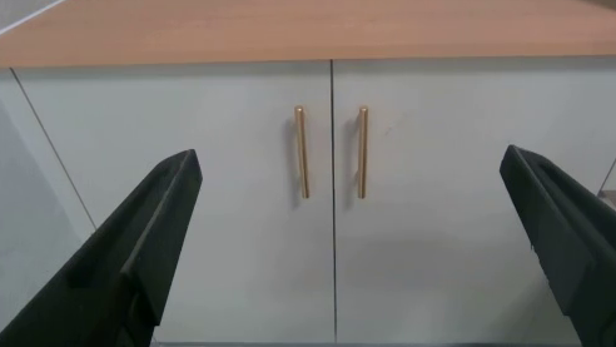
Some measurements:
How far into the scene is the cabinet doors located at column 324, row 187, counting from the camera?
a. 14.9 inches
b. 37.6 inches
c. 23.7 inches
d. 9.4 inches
c
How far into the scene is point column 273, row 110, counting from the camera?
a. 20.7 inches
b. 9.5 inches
a
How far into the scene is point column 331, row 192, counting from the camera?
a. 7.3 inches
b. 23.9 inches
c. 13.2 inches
b
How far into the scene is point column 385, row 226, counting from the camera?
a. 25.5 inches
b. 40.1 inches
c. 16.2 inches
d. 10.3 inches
a
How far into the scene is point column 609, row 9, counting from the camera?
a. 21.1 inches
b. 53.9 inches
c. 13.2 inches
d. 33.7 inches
a
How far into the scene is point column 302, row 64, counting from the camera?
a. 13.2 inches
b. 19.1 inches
b
